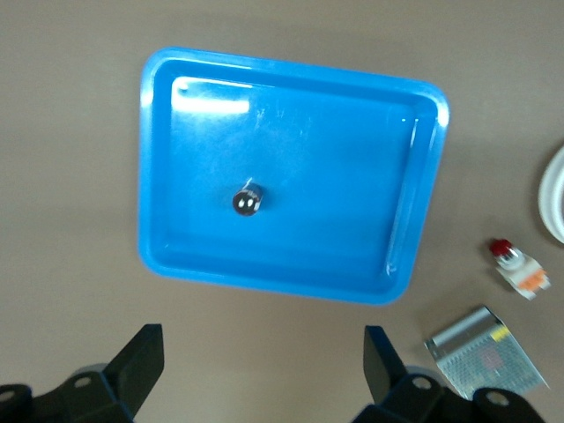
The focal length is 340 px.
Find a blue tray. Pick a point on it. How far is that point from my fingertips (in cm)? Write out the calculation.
Where the fingertips would meet: pixel (263, 344), depth ≈ 16.4 cm
Blue tray: pixel (290, 72), depth ≈ 35.6 cm
Forward = object depth - fingertip depth = 35.6 - 16.4 = 19.2 cm
Right of the fingertips ≈ 1.6 cm
Down from the fingertips ≈ -21.1 cm
Total distance = √(forward² + right² + down²) = √(19.2² + 1.6² + (-21.1)²) = 28.6 cm
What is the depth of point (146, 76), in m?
0.360
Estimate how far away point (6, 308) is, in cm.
46.8
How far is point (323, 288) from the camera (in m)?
0.423
